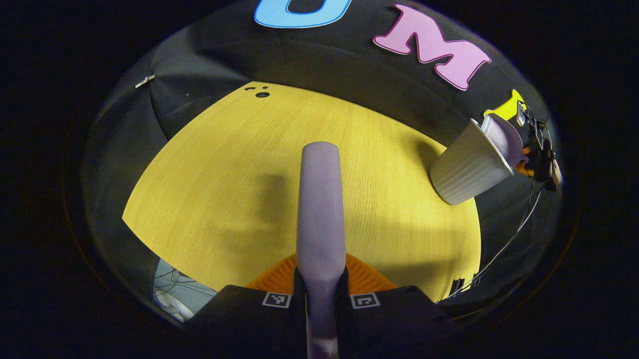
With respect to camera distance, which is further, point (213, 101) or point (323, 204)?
point (213, 101)

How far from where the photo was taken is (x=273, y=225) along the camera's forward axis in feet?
0.868

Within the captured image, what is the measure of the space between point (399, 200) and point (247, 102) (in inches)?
23.07

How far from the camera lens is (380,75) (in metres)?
0.398

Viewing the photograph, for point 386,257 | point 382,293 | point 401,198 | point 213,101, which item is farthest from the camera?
point 213,101

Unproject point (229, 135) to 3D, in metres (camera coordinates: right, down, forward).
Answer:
(-0.239, -0.139, 0.358)

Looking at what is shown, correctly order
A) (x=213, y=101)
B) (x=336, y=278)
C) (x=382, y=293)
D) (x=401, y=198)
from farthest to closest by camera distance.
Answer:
(x=213, y=101), (x=401, y=198), (x=336, y=278), (x=382, y=293)

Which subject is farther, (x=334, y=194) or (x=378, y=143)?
(x=378, y=143)

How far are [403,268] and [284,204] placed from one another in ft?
0.959

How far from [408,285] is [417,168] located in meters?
0.378

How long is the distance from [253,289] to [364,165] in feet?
1.238

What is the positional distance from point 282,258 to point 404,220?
0.278 m

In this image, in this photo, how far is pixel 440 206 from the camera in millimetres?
372

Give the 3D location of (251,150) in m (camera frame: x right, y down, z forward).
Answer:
(-0.160, -0.083, 0.345)

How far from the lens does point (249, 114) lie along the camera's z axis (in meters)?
0.420

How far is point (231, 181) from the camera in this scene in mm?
294

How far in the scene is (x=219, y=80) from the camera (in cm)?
47.3

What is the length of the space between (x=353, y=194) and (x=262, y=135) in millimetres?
280

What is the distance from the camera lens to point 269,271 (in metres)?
0.095

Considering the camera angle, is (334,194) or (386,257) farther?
(386,257)

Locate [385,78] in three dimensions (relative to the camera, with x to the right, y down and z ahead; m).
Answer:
(0.226, -0.405, 0.400)

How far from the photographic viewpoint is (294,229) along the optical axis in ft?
0.879

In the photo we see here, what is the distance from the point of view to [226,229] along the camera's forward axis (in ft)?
0.785
